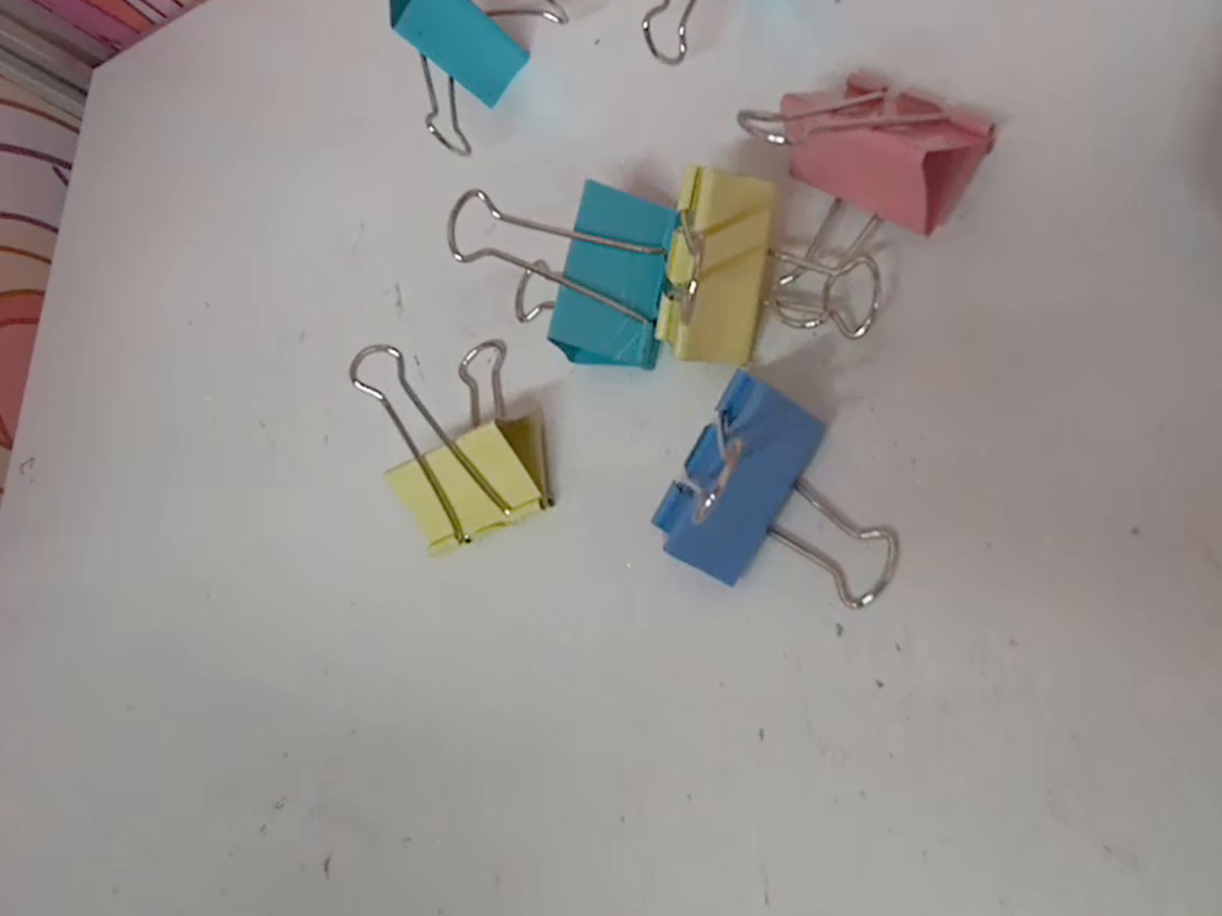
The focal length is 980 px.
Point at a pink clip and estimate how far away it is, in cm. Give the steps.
Pixel: (886, 146)
Endpoints: (781, 107), (966, 183)
Size in the image = sqrt((966 - 781)**2 + (183 - 107)**2) = 200 px
Actual size ~ 5.6 cm
Distance = focal length * actual size / size in the image = 980 * 5.6 / 200 = 27.4 cm
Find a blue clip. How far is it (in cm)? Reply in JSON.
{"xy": [750, 456], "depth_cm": 27.2}
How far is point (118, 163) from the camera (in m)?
0.56
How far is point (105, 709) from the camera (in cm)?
44.0
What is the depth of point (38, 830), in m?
0.45
